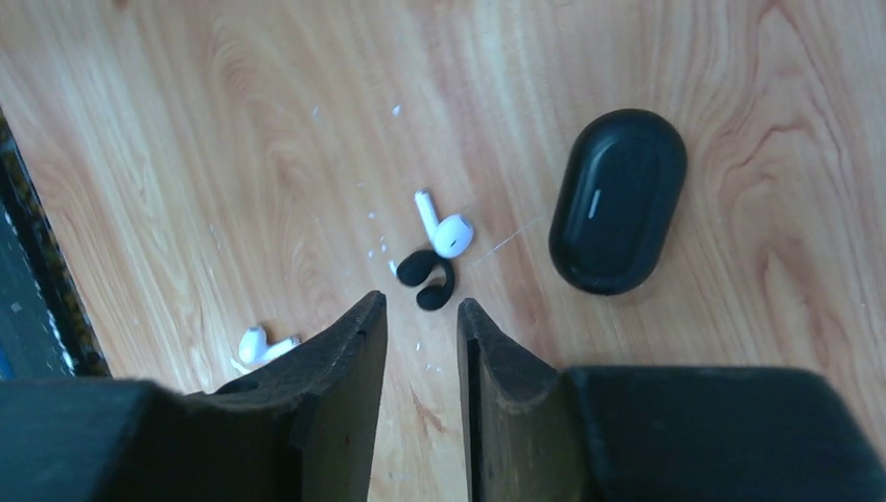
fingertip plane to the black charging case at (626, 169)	35 millimetres
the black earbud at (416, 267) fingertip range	45 millimetres
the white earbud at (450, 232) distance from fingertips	45 millimetres
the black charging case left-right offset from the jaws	69 millimetres right
